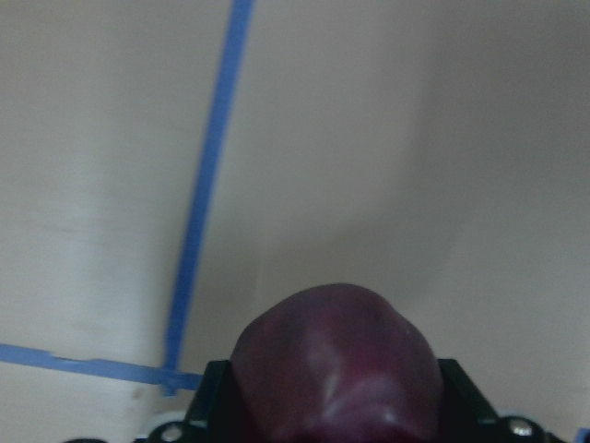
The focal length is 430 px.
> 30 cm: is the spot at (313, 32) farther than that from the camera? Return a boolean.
false
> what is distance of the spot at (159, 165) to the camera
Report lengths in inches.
roughly 8.8 in
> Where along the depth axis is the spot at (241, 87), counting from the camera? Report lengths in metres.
roughly 0.218 m
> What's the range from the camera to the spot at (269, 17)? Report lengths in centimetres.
roughly 21.1 cm
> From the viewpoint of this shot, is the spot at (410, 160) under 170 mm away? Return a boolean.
false
